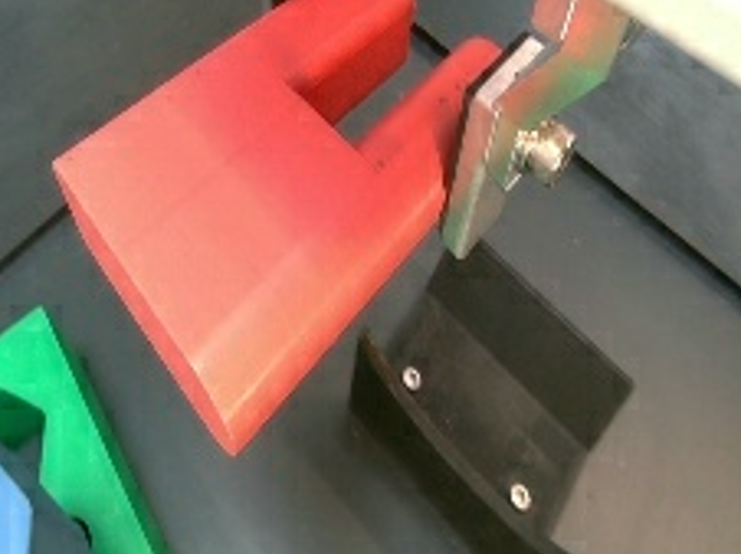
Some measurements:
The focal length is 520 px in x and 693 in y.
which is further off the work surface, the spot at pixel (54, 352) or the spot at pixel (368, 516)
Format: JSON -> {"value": "spot at pixel (54, 352)"}
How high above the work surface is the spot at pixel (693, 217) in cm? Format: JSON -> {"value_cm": 1.8}
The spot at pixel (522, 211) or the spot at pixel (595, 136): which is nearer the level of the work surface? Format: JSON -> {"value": "spot at pixel (522, 211)"}
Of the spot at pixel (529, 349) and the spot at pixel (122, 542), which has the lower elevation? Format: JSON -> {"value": "spot at pixel (529, 349)"}
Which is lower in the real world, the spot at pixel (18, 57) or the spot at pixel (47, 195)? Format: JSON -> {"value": "spot at pixel (47, 195)"}
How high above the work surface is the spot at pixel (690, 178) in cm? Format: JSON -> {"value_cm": 2.9}
